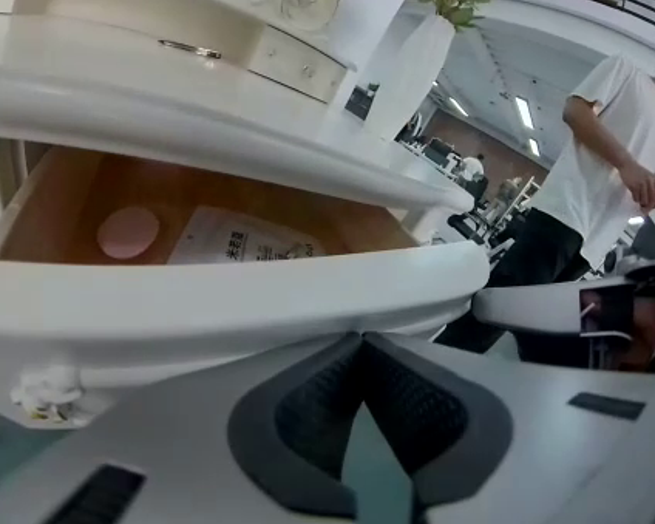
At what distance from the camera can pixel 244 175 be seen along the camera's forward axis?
12.0cm

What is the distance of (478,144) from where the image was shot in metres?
3.769

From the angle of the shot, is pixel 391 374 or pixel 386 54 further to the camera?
pixel 386 54

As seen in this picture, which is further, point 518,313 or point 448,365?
point 518,313

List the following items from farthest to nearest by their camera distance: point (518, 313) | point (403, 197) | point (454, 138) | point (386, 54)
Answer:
point (454, 138), point (386, 54), point (403, 197), point (518, 313)

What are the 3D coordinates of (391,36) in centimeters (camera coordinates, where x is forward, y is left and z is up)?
(242.0, -89.9, 343.6)

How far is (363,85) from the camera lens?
2967 millimetres

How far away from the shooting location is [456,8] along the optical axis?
16.8cm

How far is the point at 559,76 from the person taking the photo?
4.419 ft

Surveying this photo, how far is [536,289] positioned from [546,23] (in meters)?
2.750

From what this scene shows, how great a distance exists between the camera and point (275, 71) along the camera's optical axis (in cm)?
28.8

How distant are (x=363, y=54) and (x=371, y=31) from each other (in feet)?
0.207

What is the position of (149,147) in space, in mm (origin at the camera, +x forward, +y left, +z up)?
(86, 84, 47)

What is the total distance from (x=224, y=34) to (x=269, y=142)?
0.315 m

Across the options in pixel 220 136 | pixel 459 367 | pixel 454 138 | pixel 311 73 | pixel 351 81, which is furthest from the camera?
pixel 454 138

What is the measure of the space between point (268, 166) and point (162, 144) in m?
0.053

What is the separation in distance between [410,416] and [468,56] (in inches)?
175.35

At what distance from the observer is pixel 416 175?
0.658 feet

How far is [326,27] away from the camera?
1.064ft

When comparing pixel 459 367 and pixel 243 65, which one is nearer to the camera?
pixel 459 367

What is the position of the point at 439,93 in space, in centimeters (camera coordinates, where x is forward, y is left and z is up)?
(336.5, -212.3, 319.7)

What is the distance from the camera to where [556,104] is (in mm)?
1870

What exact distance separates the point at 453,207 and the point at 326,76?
0.308 meters
